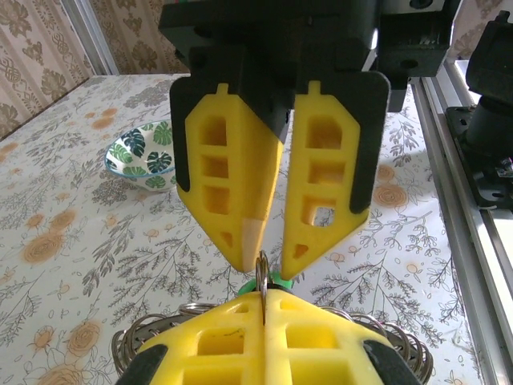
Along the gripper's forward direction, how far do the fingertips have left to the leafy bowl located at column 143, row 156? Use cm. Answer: about 33.7 centimeters
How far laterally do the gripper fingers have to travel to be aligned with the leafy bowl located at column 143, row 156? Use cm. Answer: 16.2 centimeters left
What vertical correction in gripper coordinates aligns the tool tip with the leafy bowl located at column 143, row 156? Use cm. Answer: 6.9 centimeters down
